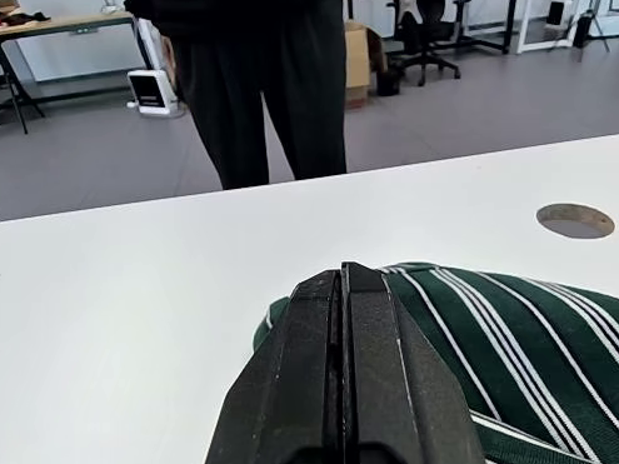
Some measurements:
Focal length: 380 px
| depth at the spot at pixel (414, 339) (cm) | 6 |
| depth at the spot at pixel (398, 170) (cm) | 42 |
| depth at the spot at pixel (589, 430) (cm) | 15 |
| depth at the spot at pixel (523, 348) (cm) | 17 |
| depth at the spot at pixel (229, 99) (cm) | 90 |
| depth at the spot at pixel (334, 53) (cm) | 88 |
